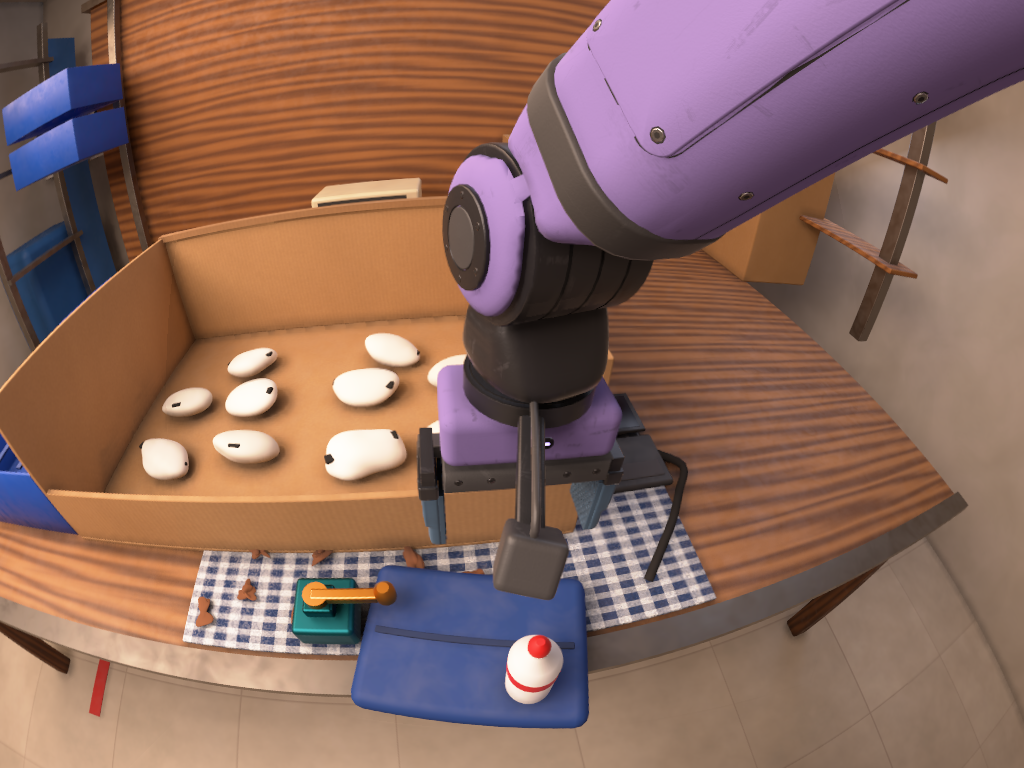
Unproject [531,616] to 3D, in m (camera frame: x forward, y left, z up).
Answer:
(0.526, -0.026, -0.307)

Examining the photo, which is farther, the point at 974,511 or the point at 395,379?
the point at 974,511

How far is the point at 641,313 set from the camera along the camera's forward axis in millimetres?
1289

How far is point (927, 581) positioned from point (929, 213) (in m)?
1.66

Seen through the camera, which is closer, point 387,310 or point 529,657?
point 529,657

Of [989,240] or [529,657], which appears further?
[989,240]

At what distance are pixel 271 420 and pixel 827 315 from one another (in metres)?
2.68

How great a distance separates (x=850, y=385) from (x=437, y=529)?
1.31 meters

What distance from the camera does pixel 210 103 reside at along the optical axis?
139.8 centimetres

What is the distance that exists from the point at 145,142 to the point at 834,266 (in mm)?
3702

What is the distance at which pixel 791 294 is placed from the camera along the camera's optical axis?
7.738ft

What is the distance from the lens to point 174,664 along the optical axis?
1.351 feet

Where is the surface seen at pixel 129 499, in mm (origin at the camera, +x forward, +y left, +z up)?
(486, 595, -180)

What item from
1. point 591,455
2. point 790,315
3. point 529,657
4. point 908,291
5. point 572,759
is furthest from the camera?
point 790,315

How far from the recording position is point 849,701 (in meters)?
0.89

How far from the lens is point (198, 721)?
0.82m

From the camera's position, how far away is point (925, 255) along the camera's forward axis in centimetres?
133.7

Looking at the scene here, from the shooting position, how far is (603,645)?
516 mm

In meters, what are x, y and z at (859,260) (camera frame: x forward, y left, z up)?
(1.768, -1.849, 0.657)

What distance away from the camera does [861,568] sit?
0.57 m

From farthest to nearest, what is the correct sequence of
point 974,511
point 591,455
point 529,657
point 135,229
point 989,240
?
1. point 135,229
2. point 974,511
3. point 989,240
4. point 529,657
5. point 591,455

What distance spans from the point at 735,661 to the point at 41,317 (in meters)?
3.48

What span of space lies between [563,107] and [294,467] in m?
0.79
